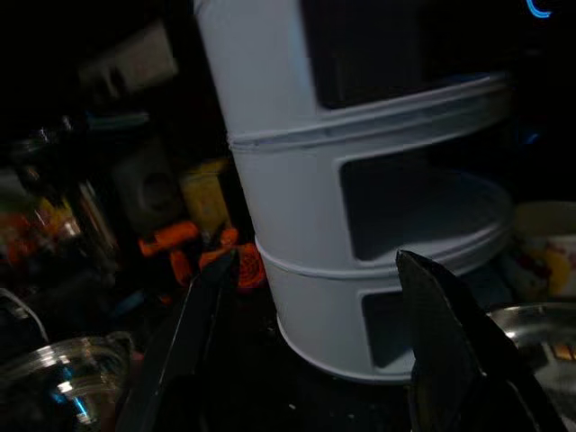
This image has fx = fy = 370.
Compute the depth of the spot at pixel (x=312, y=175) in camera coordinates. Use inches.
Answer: In camera coordinates, the spot at pixel (x=312, y=175) has a depth of 9.4 inches.
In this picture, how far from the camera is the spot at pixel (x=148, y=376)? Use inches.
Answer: The z-distance from the camera to the spot at pixel (x=148, y=376) is 2.5 inches.
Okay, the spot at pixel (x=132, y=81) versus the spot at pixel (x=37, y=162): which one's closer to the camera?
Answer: In the depth comparison of the spot at pixel (x=132, y=81) and the spot at pixel (x=37, y=162), the closer one is the spot at pixel (x=37, y=162).
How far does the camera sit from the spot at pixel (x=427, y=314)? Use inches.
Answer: From the viewpoint of this photo, the spot at pixel (x=427, y=314) is 3.4 inches away.
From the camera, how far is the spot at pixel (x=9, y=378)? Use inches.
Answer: The spot at pixel (x=9, y=378) lies at roughly 13.3 inches from the camera.
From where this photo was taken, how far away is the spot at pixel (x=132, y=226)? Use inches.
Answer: Measured from the camera, the spot at pixel (x=132, y=226) is 21.4 inches away.
